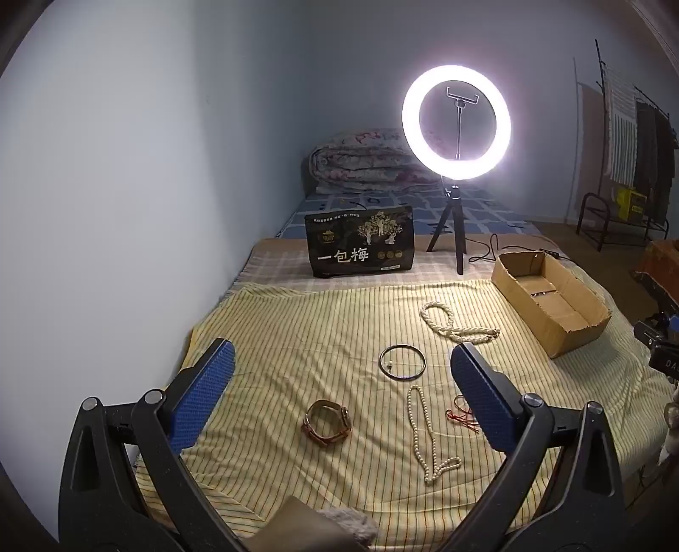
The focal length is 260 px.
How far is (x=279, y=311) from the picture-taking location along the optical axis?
19.30 inches

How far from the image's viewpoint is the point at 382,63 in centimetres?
132.9

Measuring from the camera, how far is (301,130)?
1.220 metres

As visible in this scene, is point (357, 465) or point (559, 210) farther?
point (559, 210)

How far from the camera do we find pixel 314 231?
0.557 metres

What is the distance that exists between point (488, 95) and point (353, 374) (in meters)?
0.606

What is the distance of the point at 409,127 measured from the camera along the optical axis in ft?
1.500

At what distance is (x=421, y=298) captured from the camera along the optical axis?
0.499 metres

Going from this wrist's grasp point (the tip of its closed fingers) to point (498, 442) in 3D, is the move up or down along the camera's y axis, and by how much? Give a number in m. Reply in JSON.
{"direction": "down", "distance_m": 0.021}

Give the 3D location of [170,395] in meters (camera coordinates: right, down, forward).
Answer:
(-0.055, 0.041, 0.065)

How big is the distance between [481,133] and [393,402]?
550mm

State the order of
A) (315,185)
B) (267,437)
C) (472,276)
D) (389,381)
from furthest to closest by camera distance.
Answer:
1. (315,185)
2. (472,276)
3. (389,381)
4. (267,437)

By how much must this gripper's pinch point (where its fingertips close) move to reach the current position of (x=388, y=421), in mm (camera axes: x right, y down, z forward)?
(61, 159, 158)

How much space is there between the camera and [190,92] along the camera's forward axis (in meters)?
0.377

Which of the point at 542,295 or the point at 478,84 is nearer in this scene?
the point at 478,84

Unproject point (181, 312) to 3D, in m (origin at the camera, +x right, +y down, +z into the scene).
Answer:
(-0.290, 0.081, 0.413)

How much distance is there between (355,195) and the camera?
49.72 inches

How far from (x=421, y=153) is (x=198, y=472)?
2.162 ft

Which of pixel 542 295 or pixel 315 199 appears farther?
pixel 315 199

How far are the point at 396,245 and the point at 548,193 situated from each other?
2.026 metres

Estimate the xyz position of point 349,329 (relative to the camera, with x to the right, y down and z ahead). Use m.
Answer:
(0.016, 0.104, 0.443)

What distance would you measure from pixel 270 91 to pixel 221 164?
47.5 cm

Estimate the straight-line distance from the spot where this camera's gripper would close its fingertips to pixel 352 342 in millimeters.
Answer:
299

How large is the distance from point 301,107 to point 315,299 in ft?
3.766

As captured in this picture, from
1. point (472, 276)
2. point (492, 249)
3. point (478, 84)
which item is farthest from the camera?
point (492, 249)

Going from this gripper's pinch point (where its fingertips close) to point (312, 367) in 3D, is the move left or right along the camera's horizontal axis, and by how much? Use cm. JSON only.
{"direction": "left", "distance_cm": 4.2}

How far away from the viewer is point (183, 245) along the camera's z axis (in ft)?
1.399
